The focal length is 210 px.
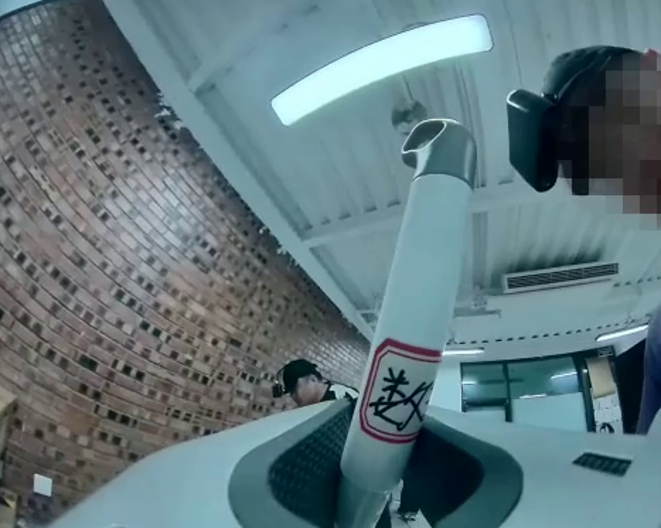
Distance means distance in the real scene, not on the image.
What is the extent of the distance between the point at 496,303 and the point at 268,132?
9.472ft

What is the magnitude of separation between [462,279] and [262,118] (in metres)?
2.64

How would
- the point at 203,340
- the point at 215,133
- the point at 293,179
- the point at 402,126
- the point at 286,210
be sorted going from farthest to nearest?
the point at 286,210
the point at 293,179
the point at 215,133
the point at 203,340
the point at 402,126

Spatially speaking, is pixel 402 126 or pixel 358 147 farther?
pixel 358 147

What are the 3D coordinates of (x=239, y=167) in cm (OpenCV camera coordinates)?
(-73.7, -77.6, 165.2)

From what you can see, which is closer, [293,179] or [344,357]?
[293,179]

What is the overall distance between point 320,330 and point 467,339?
315.8 cm

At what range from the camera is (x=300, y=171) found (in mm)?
1867

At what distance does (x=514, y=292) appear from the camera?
70.25 inches

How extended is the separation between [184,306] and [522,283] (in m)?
2.92

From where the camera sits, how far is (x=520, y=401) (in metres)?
2.60

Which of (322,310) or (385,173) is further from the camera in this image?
(322,310)

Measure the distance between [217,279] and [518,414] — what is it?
5.12m

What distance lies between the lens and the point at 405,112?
38.40 inches

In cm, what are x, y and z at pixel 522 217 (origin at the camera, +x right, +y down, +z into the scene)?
(173.3, -48.8, 148.9)

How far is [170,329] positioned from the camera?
41.45 inches

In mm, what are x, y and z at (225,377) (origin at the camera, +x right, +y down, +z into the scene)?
(-711, 719, 1251)

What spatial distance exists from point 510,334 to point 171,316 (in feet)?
15.84

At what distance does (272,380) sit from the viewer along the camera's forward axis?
61.40 inches

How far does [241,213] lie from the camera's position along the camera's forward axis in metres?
1.63

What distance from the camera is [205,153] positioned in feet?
4.57

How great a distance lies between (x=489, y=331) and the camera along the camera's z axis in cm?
314.7

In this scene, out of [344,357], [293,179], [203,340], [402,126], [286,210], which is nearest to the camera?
[402,126]
